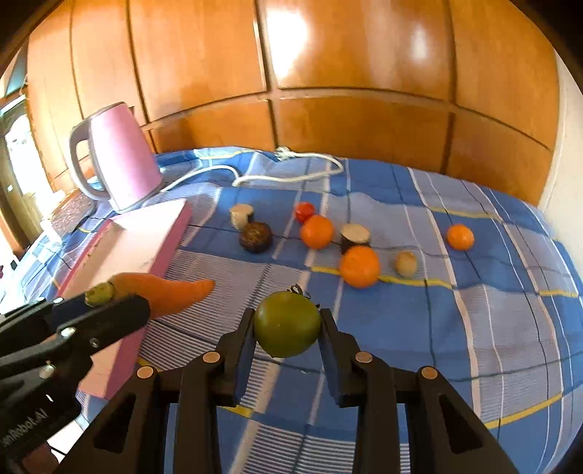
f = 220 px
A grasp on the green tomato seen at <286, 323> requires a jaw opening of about 3 cm.
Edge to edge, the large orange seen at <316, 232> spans 4 cm.
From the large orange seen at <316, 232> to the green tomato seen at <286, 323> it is 16 cm.
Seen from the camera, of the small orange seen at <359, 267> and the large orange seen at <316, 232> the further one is the large orange.
